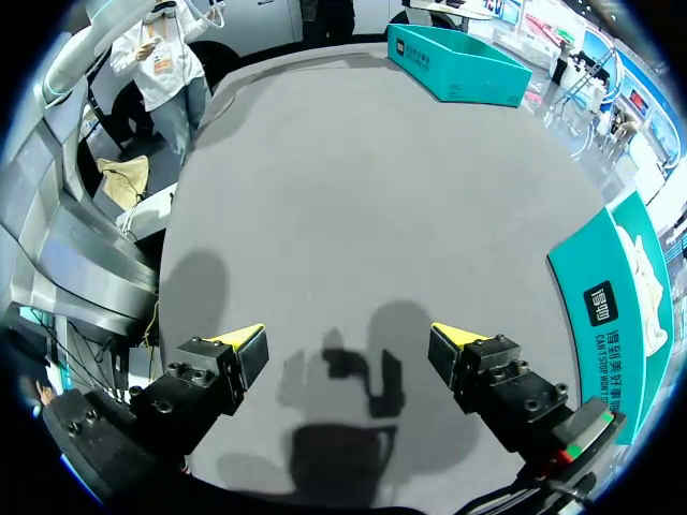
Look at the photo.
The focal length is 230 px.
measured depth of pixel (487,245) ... 27 centimeters
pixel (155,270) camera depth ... 52 centimeters
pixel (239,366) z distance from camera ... 8 centimeters
